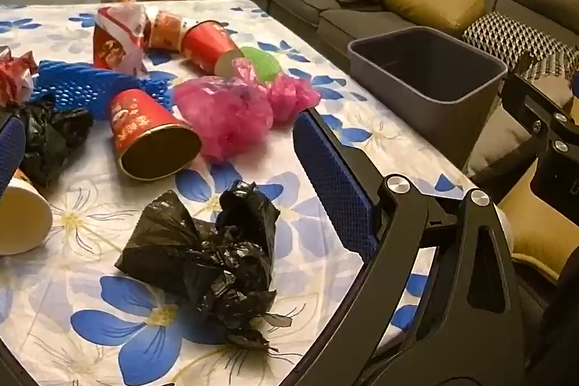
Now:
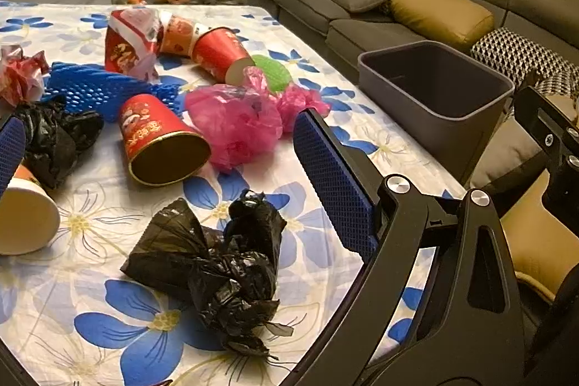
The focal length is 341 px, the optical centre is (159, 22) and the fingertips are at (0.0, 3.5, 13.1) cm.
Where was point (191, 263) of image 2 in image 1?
[184, 256]
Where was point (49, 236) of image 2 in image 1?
[43, 235]
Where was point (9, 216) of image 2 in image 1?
[4, 216]
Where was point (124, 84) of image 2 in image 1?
[113, 80]
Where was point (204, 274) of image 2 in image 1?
[198, 267]
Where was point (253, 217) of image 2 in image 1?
[246, 207]
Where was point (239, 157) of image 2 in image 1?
[231, 149]
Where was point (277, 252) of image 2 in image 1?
[272, 242]
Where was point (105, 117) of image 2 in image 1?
[95, 114]
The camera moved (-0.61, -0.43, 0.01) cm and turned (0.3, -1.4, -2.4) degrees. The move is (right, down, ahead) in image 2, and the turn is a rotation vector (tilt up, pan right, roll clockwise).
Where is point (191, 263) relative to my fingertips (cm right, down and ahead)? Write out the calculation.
Same point in image 1: (184, 256)
Lens distortion: too large to triangulate
Depth by eye ~ 17.3 cm
Right of the camera ~ 2.0 cm
Down from the camera ~ 15.1 cm
From the fingertips = (right, down, depth) - fingertips = (2.0, 15.1, 17.3) - (0.0, 3.5, 13.1) = (2.0, 11.6, 4.2) cm
Would closing now pinch that exact spot? no
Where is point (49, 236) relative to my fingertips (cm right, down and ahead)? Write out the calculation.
Same point in image 1: (43, 235)
Lens distortion: too large to triangulate
Depth by eye ~ 21.5 cm
Right of the camera ~ -8.5 cm
Down from the camera ~ 16.6 cm
From the fingertips = (right, down, depth) - fingertips = (-8.5, 16.6, 21.5) - (0.0, 3.5, 13.1) = (-8.5, 13.1, 8.4) cm
Would closing now pinch that exact spot? no
